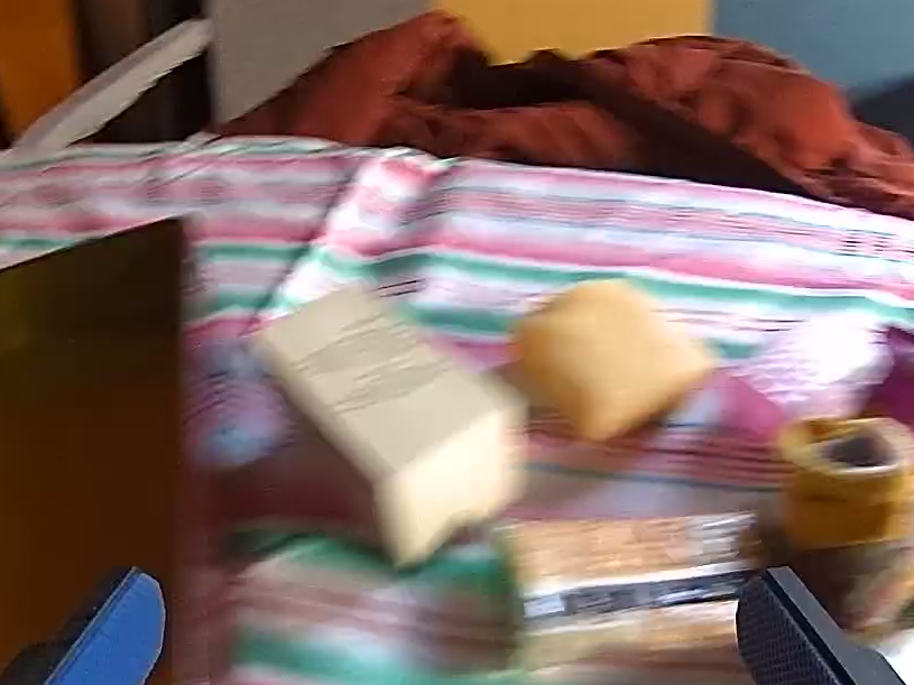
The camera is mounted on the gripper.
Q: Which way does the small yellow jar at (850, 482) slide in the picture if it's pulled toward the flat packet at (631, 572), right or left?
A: Left.
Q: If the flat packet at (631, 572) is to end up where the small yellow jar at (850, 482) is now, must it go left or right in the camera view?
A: Right.
